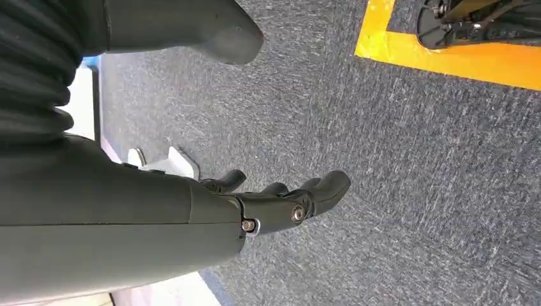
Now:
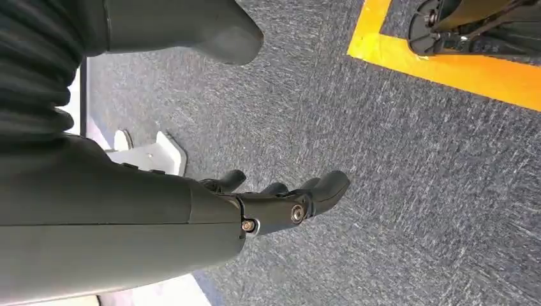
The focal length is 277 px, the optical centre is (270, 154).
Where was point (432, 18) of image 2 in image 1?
[441, 9]
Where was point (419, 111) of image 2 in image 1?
[435, 106]
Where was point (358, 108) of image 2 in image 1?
[370, 108]
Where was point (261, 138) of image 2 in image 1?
[272, 145]
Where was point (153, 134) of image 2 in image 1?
[165, 150]
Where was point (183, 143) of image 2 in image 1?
[195, 156]
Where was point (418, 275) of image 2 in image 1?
[448, 278]
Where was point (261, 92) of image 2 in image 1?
[269, 100]
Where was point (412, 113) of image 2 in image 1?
[427, 109]
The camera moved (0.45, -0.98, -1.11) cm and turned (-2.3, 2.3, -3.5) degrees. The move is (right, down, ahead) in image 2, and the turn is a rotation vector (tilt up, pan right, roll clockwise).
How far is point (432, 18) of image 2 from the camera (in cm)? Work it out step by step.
Match in image 1: (441, 9)
Lens distortion: small
With the camera's turn undone = (441, 9) rotated by (2.3, -2.3, 3.5) degrees = (438, 9)
Disparity in y = 9 - 18 = -9 px, too small to triangulate
Depth by eye ≈ 49.2 cm
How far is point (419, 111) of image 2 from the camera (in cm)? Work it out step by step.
Match in image 1: (435, 106)
Lens distortion: small
With the camera's turn undone = (435, 106) rotated by (2.3, -2.3, 3.5) degrees = (424, 105)
Disparity in y = 105 - 111 = -6 px, too small to triangulate
Depth by eye ≈ 57.6 cm
